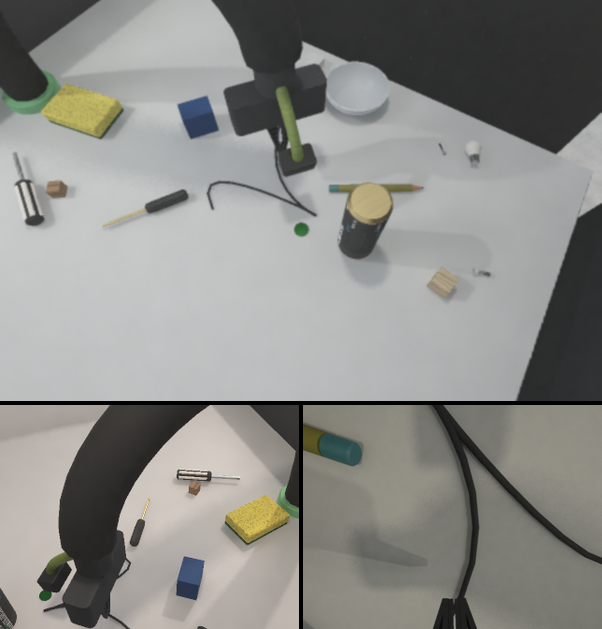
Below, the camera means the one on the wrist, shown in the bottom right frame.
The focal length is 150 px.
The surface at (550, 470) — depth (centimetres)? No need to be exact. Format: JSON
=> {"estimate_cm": 9}
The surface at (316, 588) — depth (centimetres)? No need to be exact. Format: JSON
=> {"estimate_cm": 11}
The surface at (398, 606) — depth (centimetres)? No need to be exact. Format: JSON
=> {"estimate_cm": 12}
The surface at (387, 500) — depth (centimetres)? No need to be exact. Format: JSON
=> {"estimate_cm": 9}
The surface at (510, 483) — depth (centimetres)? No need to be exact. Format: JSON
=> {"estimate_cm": 9}
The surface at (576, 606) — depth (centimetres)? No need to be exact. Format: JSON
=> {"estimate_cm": 12}
